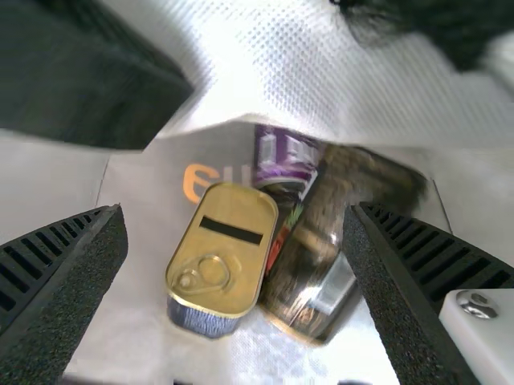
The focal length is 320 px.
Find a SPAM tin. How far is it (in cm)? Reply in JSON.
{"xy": [214, 270], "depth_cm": 20.5}
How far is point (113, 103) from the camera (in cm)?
6.4
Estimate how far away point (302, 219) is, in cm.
19.6
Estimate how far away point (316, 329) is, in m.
0.183
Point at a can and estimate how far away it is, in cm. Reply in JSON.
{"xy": [309, 284], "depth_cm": 18.4}
